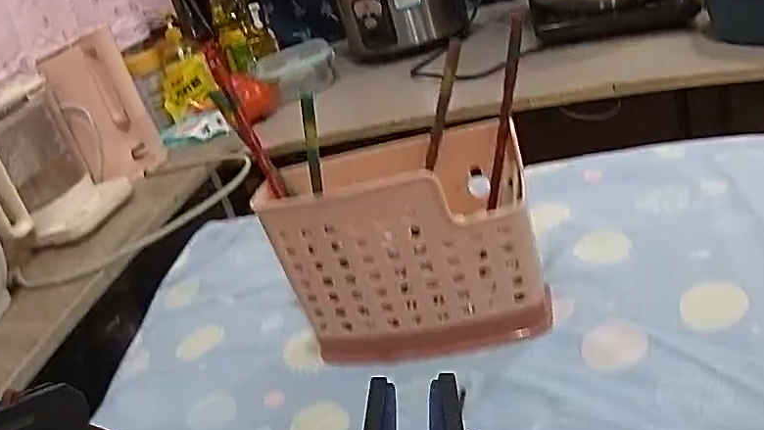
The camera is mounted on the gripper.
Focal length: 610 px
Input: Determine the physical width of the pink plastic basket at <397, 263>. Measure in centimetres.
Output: 18.0 cm
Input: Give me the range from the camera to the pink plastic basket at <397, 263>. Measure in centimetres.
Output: 41.8 cm
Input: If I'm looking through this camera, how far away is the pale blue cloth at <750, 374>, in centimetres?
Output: 34.0 cm
